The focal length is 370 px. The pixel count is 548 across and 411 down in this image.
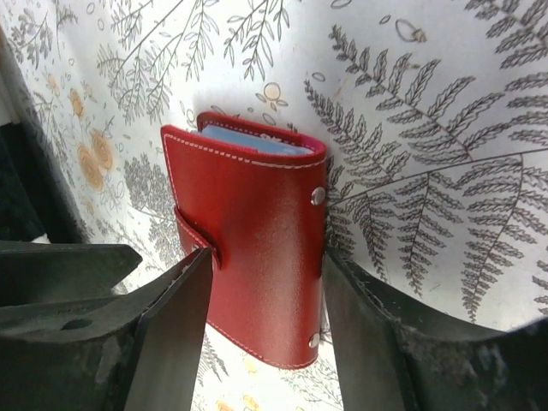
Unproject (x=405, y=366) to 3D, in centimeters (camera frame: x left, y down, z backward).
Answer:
(-2.2, 2.7, -6.1)

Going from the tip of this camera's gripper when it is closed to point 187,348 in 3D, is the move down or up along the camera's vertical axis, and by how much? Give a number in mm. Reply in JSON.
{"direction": "down", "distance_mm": 21}

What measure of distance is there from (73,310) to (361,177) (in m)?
0.115

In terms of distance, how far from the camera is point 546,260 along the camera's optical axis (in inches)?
3.86

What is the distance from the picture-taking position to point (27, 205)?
12.78 inches

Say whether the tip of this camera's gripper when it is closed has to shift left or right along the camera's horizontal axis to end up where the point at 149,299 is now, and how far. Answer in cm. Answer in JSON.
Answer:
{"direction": "left", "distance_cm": 2.8}

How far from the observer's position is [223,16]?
5.56 inches

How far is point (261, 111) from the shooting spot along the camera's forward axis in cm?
14.7

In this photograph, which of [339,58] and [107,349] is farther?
[339,58]

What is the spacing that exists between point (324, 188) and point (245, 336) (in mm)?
87

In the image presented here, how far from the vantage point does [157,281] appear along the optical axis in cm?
10.4

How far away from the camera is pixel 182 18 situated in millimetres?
157

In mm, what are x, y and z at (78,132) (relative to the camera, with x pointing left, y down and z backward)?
(152, -57, -285)

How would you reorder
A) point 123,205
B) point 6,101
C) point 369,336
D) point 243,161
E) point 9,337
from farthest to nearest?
point 6,101 > point 123,205 > point 243,161 > point 369,336 > point 9,337

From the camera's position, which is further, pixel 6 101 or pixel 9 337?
pixel 6 101

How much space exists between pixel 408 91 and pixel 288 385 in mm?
180

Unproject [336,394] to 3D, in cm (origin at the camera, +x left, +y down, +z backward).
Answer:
(-3.2, 9.6, -18.7)

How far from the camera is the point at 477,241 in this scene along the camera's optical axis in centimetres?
10.9

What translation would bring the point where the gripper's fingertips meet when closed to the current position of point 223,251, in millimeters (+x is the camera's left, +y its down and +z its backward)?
(19, 0, -9)

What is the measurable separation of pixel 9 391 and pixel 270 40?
12.4 centimetres

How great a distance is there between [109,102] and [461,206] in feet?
0.692

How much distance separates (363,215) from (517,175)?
0.163ft

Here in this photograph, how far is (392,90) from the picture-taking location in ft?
0.357

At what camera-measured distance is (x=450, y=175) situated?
0.350ft

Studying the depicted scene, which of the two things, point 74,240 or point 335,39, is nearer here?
point 335,39

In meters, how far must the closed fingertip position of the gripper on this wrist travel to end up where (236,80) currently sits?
0.071

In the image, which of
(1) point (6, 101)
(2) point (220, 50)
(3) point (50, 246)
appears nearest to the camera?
(2) point (220, 50)
